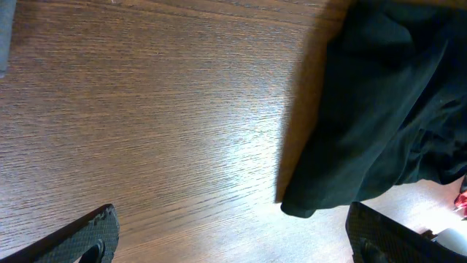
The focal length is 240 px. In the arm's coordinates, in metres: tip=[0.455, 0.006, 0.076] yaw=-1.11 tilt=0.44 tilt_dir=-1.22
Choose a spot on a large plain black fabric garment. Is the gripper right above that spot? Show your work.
Large plain black fabric garment: pixel (391, 97)
Spot straight below the gripper: (180, 126)
Offset right in the picture ≈ 0.176 m
Offset up in the picture ≈ 0.005 m
Picture right, in the arm's axes = (cos(yaw), sin(yaw)) = (cos(-1.11), sin(-1.11)) = (0.445, -0.896)
Picture up, in the arm's axes = (-sin(yaw), cos(yaw)) = (0.896, 0.445)
Move = offset right · picture right + offset up · picture up = 0.176 · (0.445, -0.896) + 0.005 · (0.896, 0.445) = (0.083, -0.155) m
Target = tip + move = (0.455, 0.006) + (0.083, -0.155) = (0.538, -0.149) m
Length of the move = √(0.083² + (-0.155)²) = 0.176 m
Lined up (within 0.02 m)? 0.176 ≥ 0.02, so no
